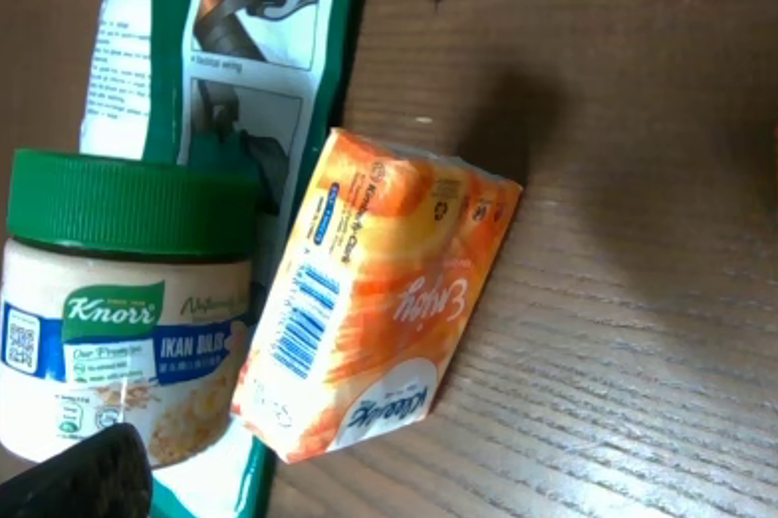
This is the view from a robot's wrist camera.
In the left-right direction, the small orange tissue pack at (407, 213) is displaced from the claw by 1.1 centimetres to the left.
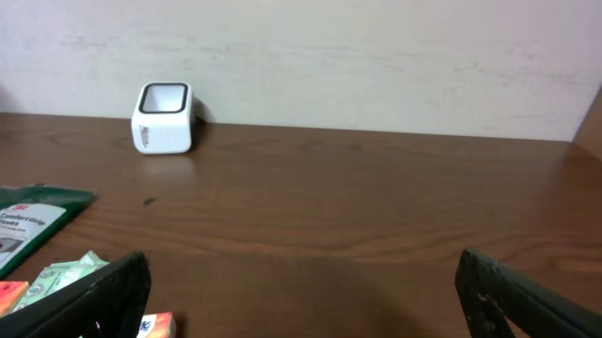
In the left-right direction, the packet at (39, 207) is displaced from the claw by 30.0 centimetres to the left.
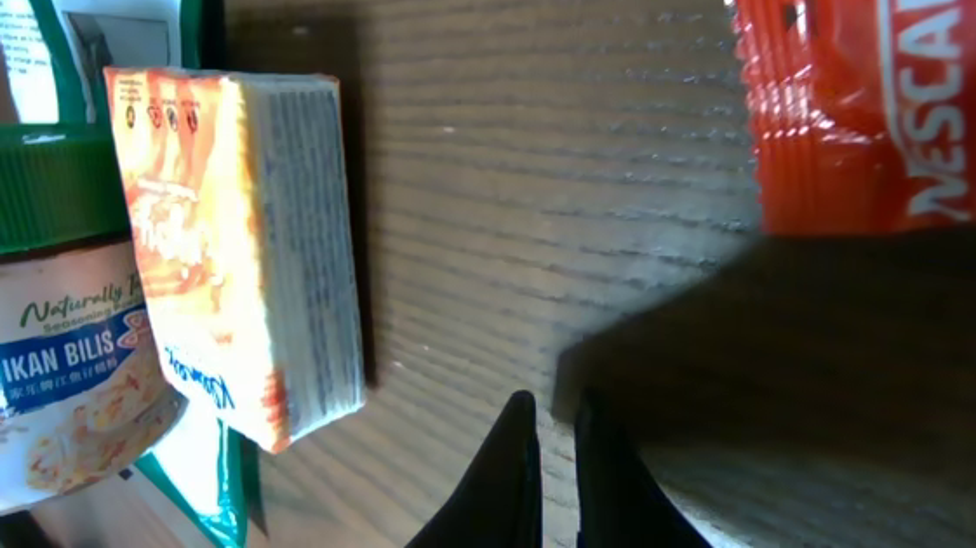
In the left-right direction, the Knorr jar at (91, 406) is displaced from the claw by 10.9 centimetres to the left.
